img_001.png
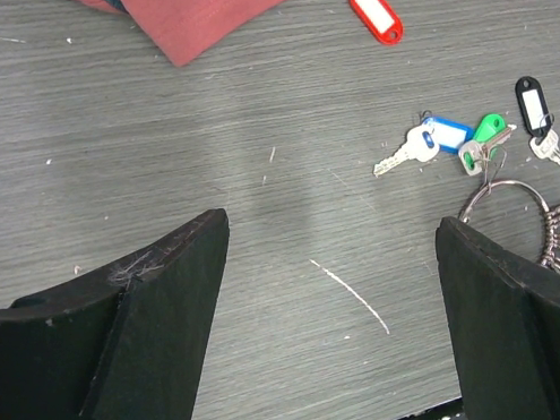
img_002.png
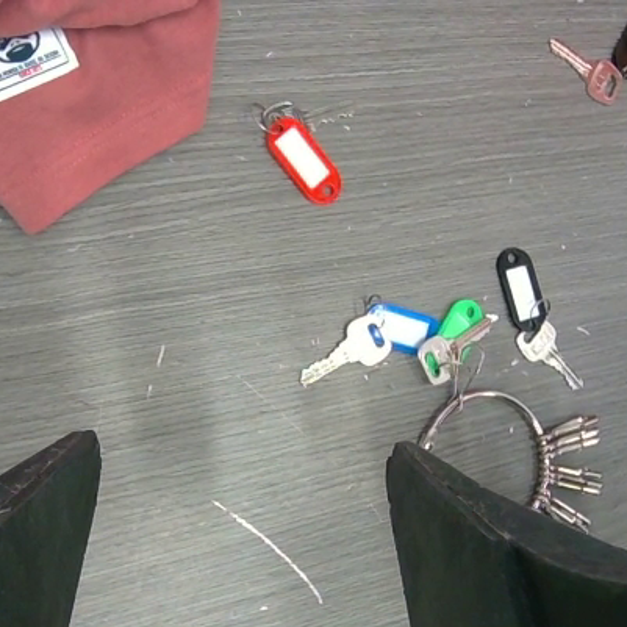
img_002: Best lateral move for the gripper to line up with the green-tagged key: right.
